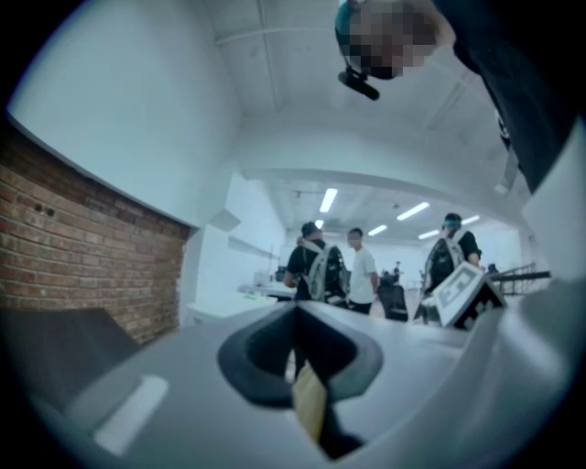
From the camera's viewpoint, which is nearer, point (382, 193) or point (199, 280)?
point (199, 280)

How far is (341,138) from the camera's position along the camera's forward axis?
1.351 m

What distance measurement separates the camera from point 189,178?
882 mm

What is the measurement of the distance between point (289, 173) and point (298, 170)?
104 millimetres

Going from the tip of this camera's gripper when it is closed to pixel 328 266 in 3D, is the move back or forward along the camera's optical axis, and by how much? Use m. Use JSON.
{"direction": "forward", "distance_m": 0.892}

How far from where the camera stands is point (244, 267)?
238.4 centimetres

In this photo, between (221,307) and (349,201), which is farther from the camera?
(349,201)

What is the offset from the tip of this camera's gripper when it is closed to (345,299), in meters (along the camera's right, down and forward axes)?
(0.394, 0.461, 0.866)

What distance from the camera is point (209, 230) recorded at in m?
1.131

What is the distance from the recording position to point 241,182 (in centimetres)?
136.8

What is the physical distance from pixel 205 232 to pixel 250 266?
1.738m

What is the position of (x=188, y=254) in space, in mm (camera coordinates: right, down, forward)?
(-932, 177, 1033)

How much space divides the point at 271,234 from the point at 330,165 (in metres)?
2.720

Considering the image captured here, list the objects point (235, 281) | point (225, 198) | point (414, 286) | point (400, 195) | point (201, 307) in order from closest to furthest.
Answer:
point (201, 307)
point (225, 198)
point (235, 281)
point (400, 195)
point (414, 286)

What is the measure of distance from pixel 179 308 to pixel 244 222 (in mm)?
1404

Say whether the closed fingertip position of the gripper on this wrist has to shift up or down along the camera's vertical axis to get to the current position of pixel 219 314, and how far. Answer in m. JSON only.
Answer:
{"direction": "down", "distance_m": 0.509}

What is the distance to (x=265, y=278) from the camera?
2.235 m

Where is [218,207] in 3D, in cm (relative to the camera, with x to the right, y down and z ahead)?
(-66.0, -23.3, 110.2)

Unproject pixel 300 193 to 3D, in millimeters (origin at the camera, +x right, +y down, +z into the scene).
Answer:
(176, -1060, 3511)

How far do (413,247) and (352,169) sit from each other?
535.4cm

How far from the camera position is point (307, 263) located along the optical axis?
106.0 centimetres

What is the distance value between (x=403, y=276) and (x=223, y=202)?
229.90 inches

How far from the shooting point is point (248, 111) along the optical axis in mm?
1457

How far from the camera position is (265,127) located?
1440 millimetres

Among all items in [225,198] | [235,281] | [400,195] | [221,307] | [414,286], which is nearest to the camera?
[221,307]

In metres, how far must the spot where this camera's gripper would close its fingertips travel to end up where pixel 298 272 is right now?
1.015
